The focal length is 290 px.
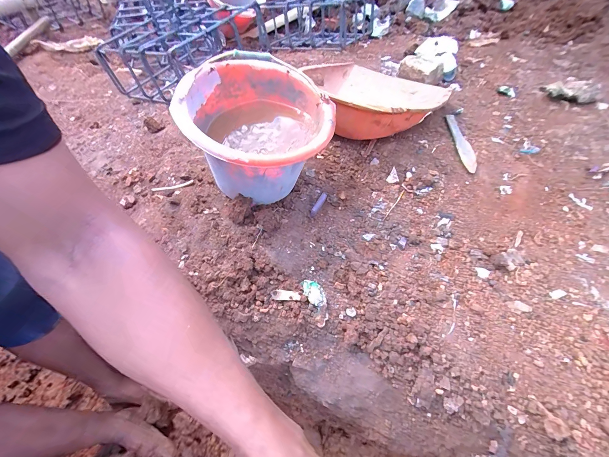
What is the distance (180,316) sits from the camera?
216 millimetres

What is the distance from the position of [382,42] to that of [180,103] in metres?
1.373

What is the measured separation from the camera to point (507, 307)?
0.522 metres

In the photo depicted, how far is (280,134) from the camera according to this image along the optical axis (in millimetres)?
578

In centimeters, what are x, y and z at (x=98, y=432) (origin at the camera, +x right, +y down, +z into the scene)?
(-42.6, 42.1, 58.9)

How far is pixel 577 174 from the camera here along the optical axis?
29.22 inches

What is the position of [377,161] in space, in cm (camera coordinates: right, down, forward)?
(19.1, -17.6, 74.9)

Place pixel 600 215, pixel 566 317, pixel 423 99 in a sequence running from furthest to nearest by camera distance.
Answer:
pixel 423 99 → pixel 600 215 → pixel 566 317

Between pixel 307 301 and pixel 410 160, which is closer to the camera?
pixel 307 301

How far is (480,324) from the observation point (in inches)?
19.15

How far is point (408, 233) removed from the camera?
2.017 ft

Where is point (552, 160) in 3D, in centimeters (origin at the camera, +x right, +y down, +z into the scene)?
(68.2, -18.7, 78.5)

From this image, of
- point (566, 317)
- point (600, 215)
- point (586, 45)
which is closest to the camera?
point (566, 317)

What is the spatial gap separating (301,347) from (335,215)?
28.8 cm

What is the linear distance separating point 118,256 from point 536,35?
6.615ft

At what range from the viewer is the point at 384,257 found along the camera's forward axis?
0.568 meters

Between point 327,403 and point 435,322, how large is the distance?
226 mm

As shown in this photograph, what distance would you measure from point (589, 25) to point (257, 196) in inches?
78.47

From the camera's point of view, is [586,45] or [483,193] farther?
[586,45]

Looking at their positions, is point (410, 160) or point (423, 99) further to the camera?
point (423, 99)

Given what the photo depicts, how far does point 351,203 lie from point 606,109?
929 mm

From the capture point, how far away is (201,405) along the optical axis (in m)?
0.212

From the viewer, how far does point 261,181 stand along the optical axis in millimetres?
533
